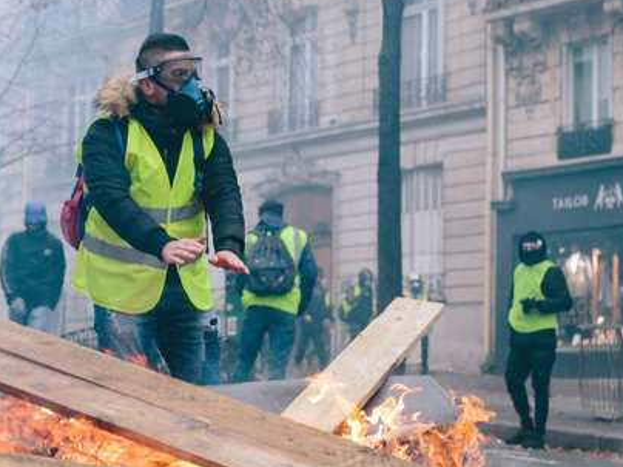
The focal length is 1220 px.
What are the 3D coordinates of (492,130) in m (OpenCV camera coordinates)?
(3.41, -1.94, 22.91)

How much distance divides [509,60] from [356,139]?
4.46 m

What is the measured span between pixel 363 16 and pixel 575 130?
6.68 m

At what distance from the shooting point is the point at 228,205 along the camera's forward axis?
16.4 ft

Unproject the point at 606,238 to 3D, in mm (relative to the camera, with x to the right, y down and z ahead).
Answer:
(5099, 80, 20946)

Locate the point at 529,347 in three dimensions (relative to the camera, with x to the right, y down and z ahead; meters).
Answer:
(1.87, 0.98, 10.40)

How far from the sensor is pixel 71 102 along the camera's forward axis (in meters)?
34.0

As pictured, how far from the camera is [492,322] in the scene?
74.2ft

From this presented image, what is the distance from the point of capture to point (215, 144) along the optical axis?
5.06m

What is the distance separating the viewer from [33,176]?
121ft

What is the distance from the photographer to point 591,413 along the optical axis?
13.1 metres

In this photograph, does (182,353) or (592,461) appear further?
(592,461)

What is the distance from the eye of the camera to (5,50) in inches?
1030

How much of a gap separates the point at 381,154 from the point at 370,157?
10.7m

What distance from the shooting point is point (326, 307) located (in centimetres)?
2113

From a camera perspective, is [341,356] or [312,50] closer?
[341,356]

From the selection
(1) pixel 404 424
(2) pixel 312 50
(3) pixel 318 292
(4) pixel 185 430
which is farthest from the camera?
(2) pixel 312 50

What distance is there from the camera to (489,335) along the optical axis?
2246 cm

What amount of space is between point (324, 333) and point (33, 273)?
10.4m

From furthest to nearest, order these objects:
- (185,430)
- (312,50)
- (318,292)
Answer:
(312,50), (318,292), (185,430)

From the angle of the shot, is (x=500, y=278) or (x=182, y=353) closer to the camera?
(x=182, y=353)

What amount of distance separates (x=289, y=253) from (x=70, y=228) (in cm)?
542

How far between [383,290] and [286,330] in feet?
14.1
